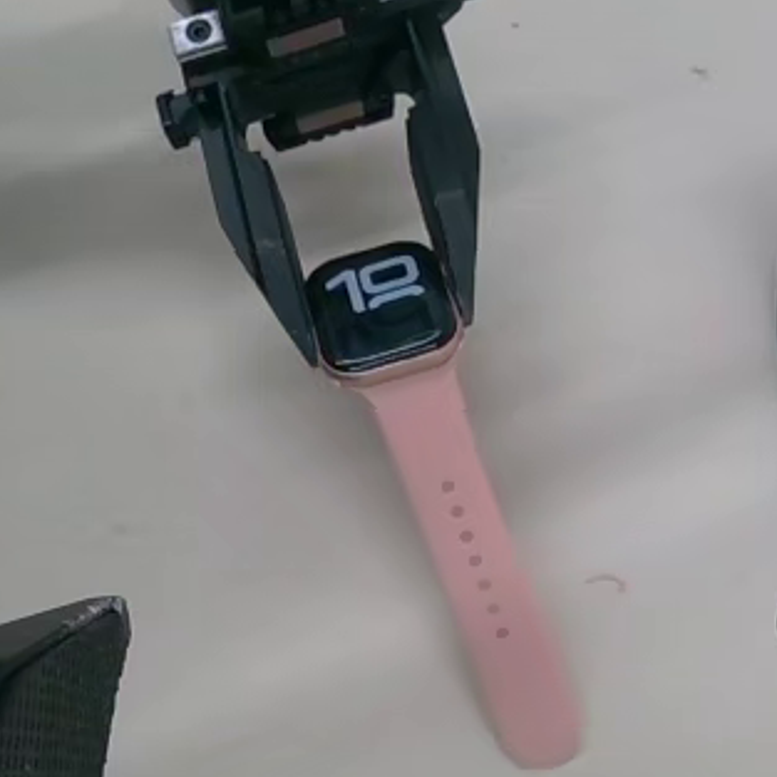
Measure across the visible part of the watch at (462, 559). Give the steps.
Physical span: about 13.3 cm
Edge pixels: (361, 255), (532, 768)
Span in the image = sqrt((532 - 361)^2 + (768 - 255)^2) = 541 px
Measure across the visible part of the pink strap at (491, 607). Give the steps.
Physical span: about 10.3 cm
Edge pixels: (407, 376), (550, 767)
Span in the image = sqrt((550 - 407)^2 + (767 - 376)^2) = 416 px
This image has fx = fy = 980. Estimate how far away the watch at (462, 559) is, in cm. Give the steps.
Distance = focal length * physical span / span in the image = 980 * 13.3 / 541 = 24.1 cm
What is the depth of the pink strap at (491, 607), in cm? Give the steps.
Distance = focal length * physical span / span in the image = 980 * 10.3 / 416 = 24.3 cm
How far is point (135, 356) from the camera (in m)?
0.32
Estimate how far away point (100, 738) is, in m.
0.09
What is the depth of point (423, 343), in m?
0.23
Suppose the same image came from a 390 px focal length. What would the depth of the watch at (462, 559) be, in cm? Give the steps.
Distance = focal length * physical span / span in the image = 390 * 13.3 / 541 = 9.6 cm
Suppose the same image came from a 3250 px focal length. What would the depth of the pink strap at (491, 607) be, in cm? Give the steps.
Distance = focal length * physical span / span in the image = 3250 * 10.3 / 416 = 80.5 cm
